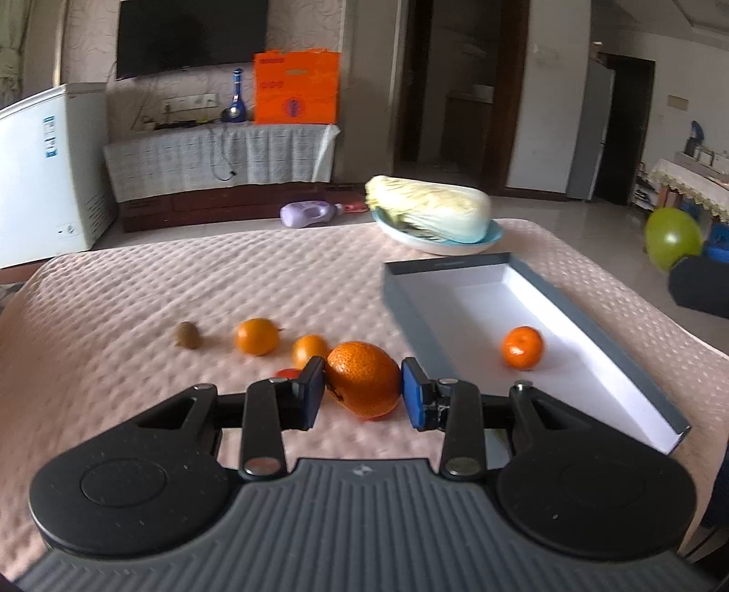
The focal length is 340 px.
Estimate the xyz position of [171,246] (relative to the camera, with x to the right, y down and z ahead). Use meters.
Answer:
(-0.282, -0.058, 0.441)

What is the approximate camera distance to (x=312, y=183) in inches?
67.31

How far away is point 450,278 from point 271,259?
22.5 centimetres

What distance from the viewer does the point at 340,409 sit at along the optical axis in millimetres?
243

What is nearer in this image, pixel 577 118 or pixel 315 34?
pixel 315 34

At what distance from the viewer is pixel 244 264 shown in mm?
414

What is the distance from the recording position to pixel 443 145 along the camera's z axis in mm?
3397

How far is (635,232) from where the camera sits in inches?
96.45

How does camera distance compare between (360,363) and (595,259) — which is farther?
(595,259)

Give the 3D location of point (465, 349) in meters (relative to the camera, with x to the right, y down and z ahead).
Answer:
(0.094, 0.059, 0.304)

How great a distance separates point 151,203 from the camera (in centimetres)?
149.1

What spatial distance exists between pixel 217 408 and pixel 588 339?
33.4 centimetres

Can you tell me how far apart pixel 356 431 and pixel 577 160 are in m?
3.451

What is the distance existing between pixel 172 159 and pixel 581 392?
177.9 cm

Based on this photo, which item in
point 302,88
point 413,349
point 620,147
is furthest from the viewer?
point 620,147

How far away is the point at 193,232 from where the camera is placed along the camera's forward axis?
1.565 meters

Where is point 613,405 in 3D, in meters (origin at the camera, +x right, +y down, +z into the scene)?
(0.233, 0.112, 0.240)

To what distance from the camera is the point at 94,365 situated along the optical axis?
237 millimetres

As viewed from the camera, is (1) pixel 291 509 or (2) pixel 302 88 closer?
(1) pixel 291 509

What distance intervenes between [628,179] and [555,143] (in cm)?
164.0

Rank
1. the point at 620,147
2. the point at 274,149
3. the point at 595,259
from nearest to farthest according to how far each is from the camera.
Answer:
the point at 274,149
the point at 595,259
the point at 620,147

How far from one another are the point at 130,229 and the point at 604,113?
4.055 metres

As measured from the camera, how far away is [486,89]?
255.5 centimetres
